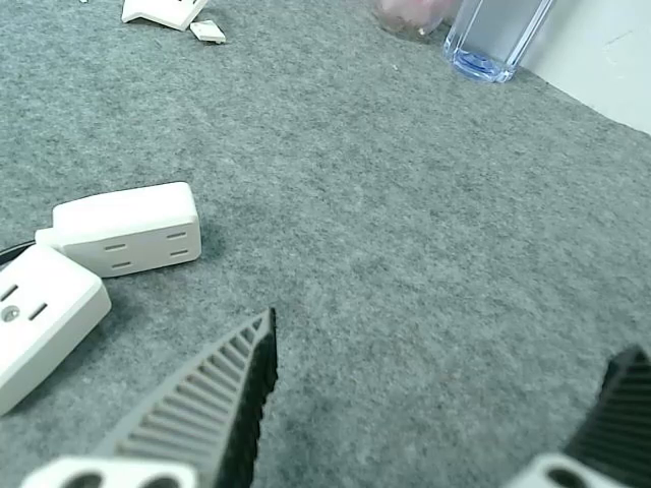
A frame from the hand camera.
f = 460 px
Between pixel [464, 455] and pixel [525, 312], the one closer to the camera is pixel [464, 455].
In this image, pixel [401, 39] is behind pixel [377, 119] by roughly 8.1 centimeters.
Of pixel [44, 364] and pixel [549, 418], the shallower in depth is pixel [44, 364].
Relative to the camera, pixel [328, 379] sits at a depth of 17.3 centimeters.
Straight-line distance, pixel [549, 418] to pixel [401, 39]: 30.7 centimeters.
